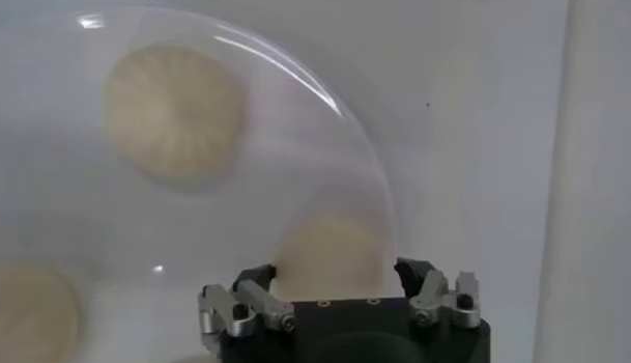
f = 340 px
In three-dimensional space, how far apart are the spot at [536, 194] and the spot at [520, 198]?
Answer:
Around 0.021 m.
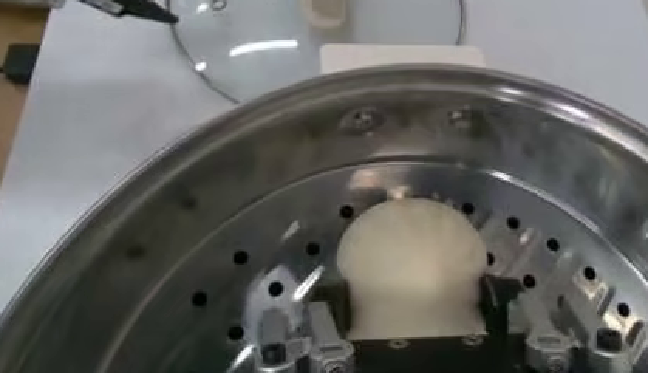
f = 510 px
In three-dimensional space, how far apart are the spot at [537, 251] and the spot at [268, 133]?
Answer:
Around 0.142 m.
